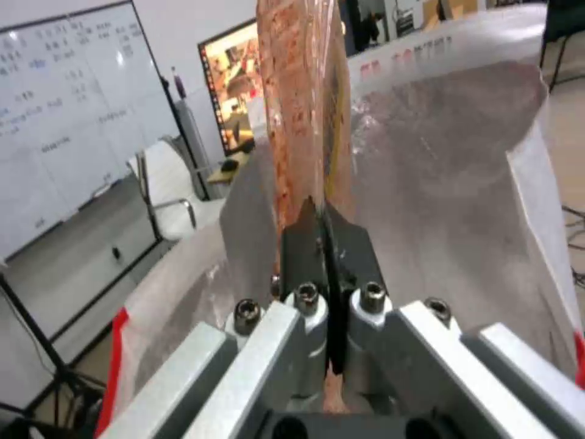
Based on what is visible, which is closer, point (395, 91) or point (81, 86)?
point (395, 91)

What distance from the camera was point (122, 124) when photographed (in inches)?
106.27

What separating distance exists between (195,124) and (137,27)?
87.5cm

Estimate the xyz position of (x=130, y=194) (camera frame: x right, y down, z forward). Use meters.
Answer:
(-1.579, -0.198, 2.869)

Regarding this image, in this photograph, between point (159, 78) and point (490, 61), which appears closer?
point (490, 61)

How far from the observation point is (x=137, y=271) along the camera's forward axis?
2.827 m

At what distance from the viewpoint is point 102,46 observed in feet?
8.268

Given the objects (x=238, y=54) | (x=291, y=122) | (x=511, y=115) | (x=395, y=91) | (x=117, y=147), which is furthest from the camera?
(x=117, y=147)

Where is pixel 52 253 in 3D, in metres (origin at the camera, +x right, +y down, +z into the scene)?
(-1.912, 0.188, 2.330)

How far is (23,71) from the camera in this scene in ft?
6.835

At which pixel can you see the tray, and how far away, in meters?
(301,103), 0.147 meters

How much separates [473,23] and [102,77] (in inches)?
118.54

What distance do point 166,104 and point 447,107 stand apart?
3.322m

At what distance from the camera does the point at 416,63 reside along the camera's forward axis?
10.28 inches

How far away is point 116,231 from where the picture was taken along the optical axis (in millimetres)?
2754

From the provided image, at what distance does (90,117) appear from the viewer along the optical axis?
243.4 cm

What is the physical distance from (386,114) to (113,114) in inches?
114.76

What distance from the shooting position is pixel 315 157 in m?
0.146
